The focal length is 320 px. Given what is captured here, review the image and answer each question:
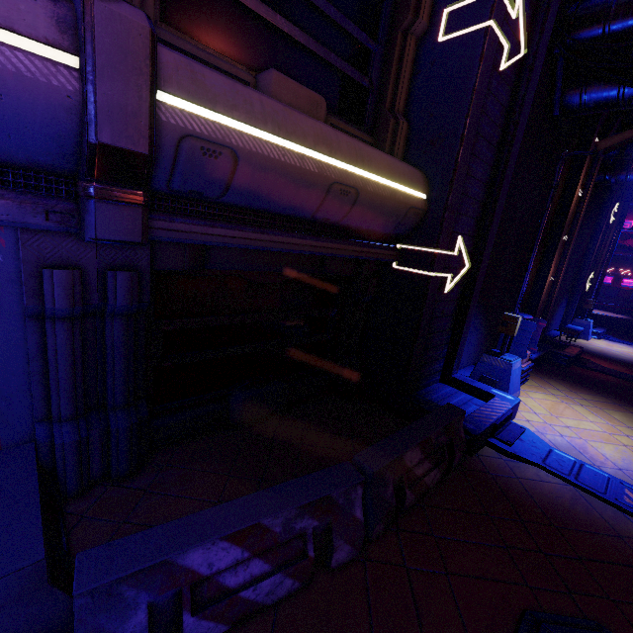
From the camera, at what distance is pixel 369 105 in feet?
18.6

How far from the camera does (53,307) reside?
3061mm

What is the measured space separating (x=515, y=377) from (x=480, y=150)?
17.6 feet

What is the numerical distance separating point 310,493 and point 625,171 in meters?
18.3

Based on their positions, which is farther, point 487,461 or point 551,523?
point 487,461

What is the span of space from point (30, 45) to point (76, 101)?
36 cm

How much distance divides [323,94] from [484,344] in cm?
854

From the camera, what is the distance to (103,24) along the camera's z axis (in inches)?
86.1

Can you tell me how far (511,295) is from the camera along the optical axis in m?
10.6

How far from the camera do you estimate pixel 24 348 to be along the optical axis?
327cm

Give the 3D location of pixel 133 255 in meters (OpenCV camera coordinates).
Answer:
(-2.02, -0.67, 3.48)

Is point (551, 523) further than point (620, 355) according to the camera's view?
No

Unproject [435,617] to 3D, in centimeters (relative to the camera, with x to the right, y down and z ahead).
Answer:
(112, 283, 298)

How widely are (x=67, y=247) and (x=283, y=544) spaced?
3.50 meters

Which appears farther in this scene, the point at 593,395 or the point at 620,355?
the point at 620,355

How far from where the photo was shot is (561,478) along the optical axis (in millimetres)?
5199

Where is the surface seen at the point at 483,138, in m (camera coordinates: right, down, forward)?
(3.19, -3.40, 6.06)

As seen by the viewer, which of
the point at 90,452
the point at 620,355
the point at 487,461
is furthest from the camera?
the point at 620,355

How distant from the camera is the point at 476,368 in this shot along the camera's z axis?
8.16 meters

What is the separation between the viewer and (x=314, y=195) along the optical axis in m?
4.04

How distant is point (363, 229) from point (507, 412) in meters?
4.66

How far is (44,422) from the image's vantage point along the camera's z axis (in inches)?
137

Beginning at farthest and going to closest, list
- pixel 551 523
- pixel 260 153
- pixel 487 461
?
1. pixel 487 461
2. pixel 551 523
3. pixel 260 153
